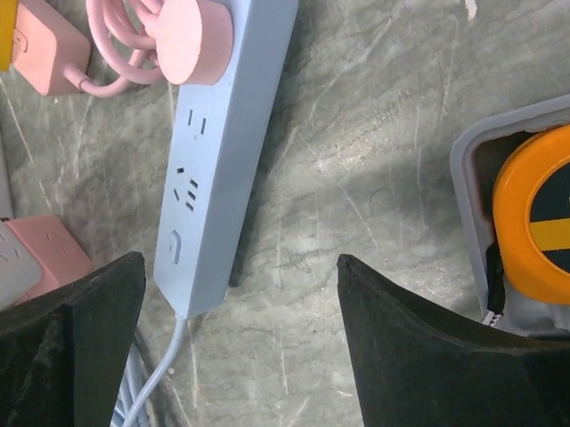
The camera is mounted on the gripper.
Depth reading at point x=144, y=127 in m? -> 0.24
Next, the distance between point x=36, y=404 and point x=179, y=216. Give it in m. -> 0.13
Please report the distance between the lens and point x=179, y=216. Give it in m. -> 0.20
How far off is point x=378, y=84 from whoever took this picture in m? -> 0.17
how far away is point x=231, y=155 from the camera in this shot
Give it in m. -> 0.18
